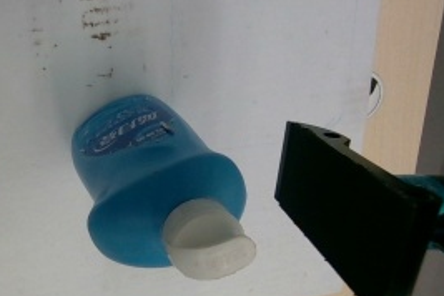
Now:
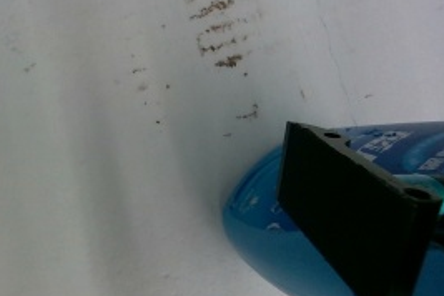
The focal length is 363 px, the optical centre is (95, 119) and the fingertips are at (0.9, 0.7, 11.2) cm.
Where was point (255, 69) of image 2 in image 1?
[117, 44]
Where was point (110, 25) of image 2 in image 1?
out of view
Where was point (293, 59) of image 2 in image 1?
[144, 42]
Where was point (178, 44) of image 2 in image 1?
[68, 16]
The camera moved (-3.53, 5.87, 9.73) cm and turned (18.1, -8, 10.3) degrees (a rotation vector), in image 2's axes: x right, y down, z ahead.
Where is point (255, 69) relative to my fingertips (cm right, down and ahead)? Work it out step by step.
Match in image 1: (117, 44)
Lens distortion: small
With the camera's turn undone = (117, 44) rotated by (-18.1, 8, -10.3) degrees = (164, 152)
Disparity in x = 164 - 255 = -91 px
Pixels from centre = 164 - 95 = 69 px
Depth = (focal length * move right - pixels from centre * move ahead) / disparity = (363 * (-3.53) - 69 * 9.73) / (-91) = (-1281.39 - 671.37) / (-91) = -1952.76 / (-91) = 21.5 cm
Right of the camera = (x - centre x) * depth / focal length = (255 - 95) * 21.5 / 363 = 9.5 cm
Down from the camera = (y - centre y) * depth / focal length = (69 - 119) * 21.5 / 363 = -3.0 cm
Offset = (right, down, depth) - fingertips = (9.5, -3.0, 21.5) - (0.9, 0.7, 11.2) = (8.6, -3.7, 10.3) cm
Between the fingers? no
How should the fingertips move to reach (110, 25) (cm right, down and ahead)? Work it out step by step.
Match in image 1: out of view, so can't triangulate
Depth: about 21.7 cm
Right of the camera = (x - centre x) * depth / focal length = (110 - 95) * 21.7 / 363 = 0.9 cm
Down from the camera = (y - centre y) * depth / focal length = (25 - 119) * 21.7 / 363 = -5.6 cm
Offset = (right, down, depth) - fingertips = (0.9, -5.6, 21.7) - (0.9, 0.7, 11.2) = (0.0, -6.3, 10.5) cm
Between the fingers? no
